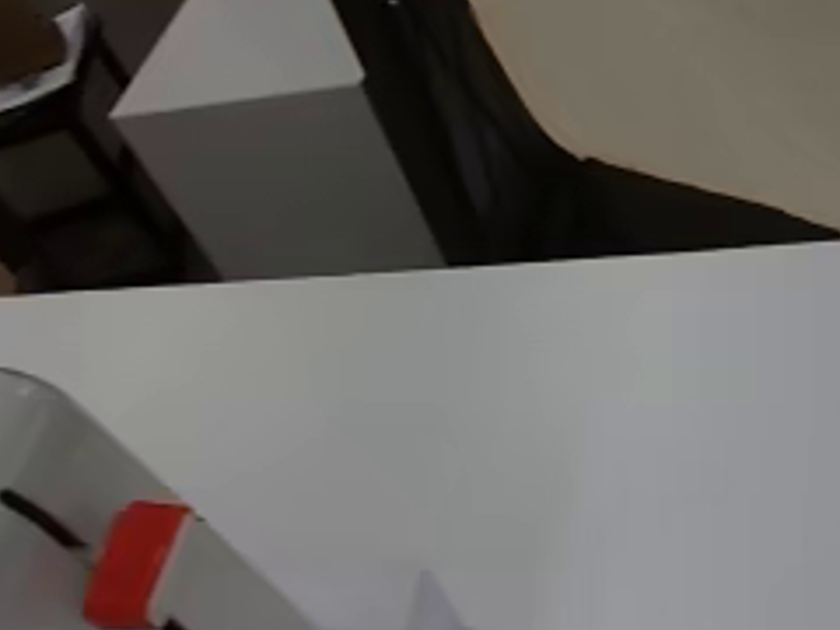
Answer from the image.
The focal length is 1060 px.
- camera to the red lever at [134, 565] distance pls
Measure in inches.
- Roughly 11.1 in.
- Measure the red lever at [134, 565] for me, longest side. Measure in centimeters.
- Roughly 3.5 cm.
